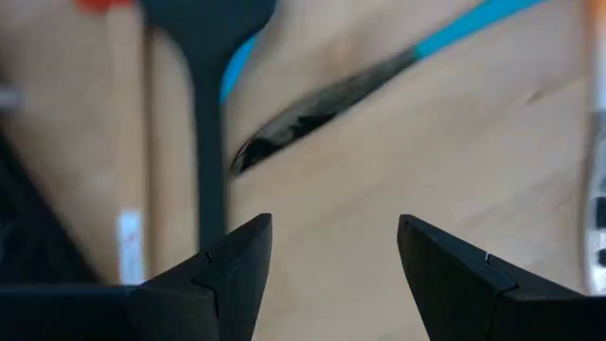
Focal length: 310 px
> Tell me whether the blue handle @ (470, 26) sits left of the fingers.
no
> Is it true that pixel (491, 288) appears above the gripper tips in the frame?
No.
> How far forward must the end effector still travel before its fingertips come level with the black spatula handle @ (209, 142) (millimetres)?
91 millimetres in the pointing direction.
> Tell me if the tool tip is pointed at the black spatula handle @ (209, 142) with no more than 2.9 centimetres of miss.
no
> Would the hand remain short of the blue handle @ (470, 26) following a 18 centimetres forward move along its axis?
no
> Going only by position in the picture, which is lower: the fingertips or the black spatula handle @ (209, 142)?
In the picture, the fingertips appear lower than the black spatula handle @ (209, 142).
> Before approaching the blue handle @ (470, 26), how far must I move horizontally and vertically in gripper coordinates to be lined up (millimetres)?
It's 88 millimetres right and 76 millimetres up.
